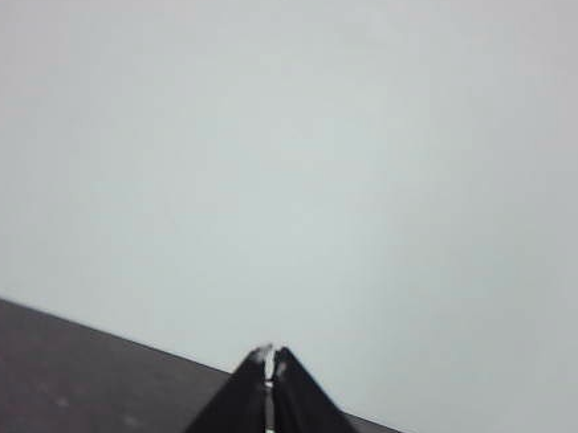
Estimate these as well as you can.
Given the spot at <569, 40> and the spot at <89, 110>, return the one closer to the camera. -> spot at <89, 110>
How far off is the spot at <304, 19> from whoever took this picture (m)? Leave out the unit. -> 0.755
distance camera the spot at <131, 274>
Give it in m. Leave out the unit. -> 0.735
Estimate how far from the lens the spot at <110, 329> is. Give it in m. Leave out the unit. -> 0.739
